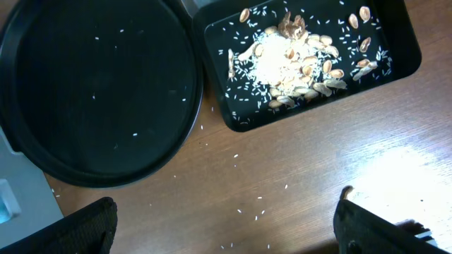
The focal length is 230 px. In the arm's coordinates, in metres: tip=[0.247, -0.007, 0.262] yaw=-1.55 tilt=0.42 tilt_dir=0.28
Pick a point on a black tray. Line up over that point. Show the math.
Black tray: pixel (393, 37)
Spot straight below the gripper: (244, 144)
Error right in the picture: about 0.209 m
Error up in the picture: about 0.156 m
Picture right, in the arm's axes = (cos(yaw), sin(yaw)) = (cos(-1.55), sin(-1.55)) = (0.021, -1.000)
Picture up, in the arm's axes = (-sin(yaw), cos(yaw)) = (1.000, 0.021)
Move = error right * picture right + error up * picture up = 0.209 * (0.021, -1.000) + 0.156 * (1.000, 0.021) = (0.160, -0.206) m
New position = tip + move = (0.247, -0.007) + (0.160, -0.206) = (0.407, -0.213) m
Length of the move = sqrt(0.160^2 + (-0.206)^2) = 0.261 m
Lined up before moving (within 0.02 m)? 0.261 >= 0.02, so no
